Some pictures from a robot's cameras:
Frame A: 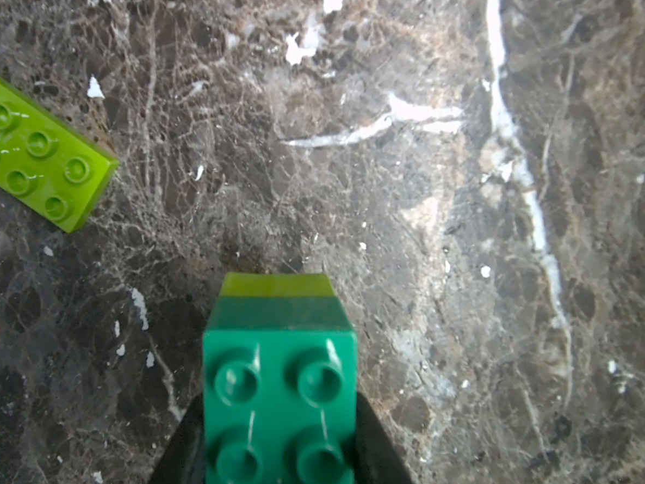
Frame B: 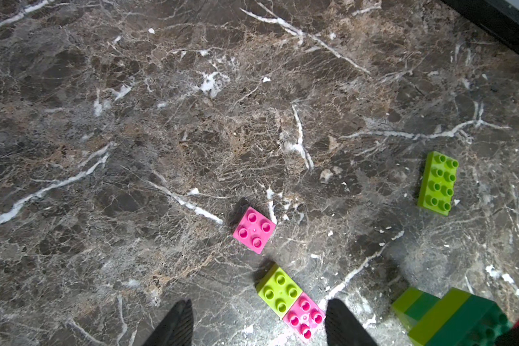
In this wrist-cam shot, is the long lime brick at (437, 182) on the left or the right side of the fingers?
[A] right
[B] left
[A] right
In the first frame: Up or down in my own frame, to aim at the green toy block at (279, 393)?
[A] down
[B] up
[B] up
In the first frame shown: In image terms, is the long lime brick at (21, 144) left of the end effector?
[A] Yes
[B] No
[A] Yes
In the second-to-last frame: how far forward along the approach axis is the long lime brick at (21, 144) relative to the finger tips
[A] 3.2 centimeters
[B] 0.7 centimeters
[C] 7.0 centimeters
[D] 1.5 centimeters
[C] 7.0 centimeters
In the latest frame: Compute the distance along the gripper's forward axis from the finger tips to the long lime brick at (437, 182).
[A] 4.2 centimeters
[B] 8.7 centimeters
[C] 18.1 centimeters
[C] 18.1 centimeters
